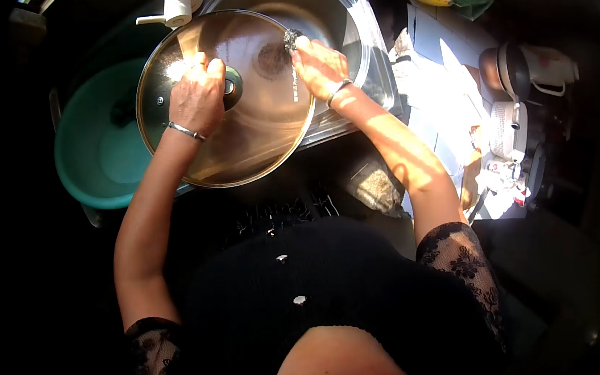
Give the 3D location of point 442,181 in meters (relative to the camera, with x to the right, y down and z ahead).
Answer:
(0.192, -0.008, 0.257)

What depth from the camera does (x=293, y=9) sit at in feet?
1.350

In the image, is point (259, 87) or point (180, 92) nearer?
point (180, 92)

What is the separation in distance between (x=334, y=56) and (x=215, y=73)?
179 millimetres

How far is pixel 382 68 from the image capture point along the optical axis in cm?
38.0

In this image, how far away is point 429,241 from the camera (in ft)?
0.716

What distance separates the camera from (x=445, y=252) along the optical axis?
189mm

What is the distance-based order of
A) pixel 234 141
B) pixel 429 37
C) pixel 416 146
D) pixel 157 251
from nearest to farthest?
pixel 157 251 < pixel 416 146 < pixel 234 141 < pixel 429 37

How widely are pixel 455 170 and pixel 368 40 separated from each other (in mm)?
488

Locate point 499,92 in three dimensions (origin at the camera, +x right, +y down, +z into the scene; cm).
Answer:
(68.7, -32.9, 48.1)

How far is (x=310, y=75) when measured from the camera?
30.7 cm

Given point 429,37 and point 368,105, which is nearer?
point 368,105

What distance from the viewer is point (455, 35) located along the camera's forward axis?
0.427m

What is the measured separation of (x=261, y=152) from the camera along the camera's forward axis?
0.376 meters

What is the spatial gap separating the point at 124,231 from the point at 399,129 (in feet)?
1.308

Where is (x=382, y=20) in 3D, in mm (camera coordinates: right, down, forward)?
(238, -491, 485)

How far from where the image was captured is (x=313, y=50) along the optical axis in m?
0.292

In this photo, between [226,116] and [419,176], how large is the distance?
1.085 ft

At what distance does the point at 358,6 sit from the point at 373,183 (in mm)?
475

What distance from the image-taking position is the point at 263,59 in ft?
1.583

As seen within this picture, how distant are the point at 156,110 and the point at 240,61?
228mm

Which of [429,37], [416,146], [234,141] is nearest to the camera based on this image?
[416,146]

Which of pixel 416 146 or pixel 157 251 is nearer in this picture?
pixel 157 251
